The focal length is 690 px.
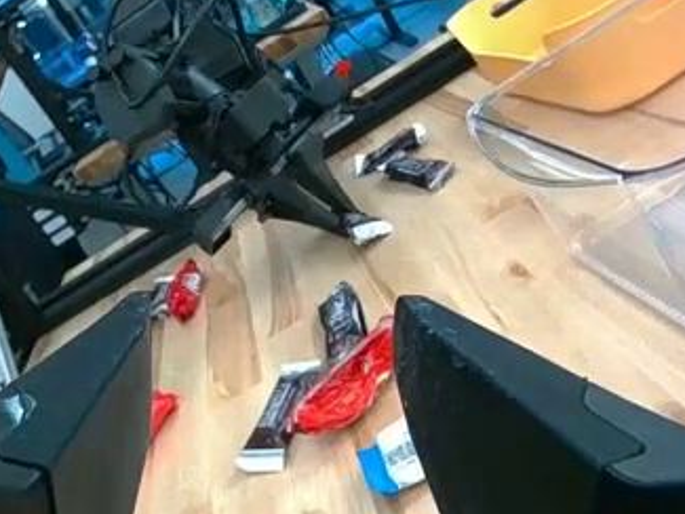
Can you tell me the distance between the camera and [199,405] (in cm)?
47.1

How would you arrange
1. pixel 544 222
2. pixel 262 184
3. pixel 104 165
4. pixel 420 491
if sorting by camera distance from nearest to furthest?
pixel 420 491 → pixel 544 222 → pixel 262 184 → pixel 104 165

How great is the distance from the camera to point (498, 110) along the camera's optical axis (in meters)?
0.621

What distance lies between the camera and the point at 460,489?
0.296 ft

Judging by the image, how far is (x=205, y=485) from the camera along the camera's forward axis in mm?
396

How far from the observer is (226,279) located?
62.9 centimetres

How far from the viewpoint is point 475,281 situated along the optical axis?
43.3 cm

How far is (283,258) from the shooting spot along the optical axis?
0.597m

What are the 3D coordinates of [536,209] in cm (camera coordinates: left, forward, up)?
(-12.1, 46.3, 3.1)

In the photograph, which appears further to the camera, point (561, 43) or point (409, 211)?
point (409, 211)

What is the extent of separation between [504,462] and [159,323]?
1.890ft

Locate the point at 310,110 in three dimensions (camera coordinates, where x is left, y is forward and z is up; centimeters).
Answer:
(2.8, 57.3, 12.3)

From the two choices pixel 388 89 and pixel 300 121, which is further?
pixel 388 89

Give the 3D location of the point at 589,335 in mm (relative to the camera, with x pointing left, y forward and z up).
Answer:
(-114, 350, -37)

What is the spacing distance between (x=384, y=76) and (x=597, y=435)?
2.670 ft

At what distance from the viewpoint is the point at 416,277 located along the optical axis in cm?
46.9

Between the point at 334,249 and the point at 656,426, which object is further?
the point at 334,249

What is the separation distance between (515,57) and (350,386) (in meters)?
0.307

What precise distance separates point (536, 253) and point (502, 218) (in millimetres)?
56

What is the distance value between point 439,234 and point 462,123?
0.182 meters

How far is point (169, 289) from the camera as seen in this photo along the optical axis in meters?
0.631

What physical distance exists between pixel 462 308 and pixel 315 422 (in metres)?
0.112

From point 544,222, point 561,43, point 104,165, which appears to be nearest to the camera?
point 544,222
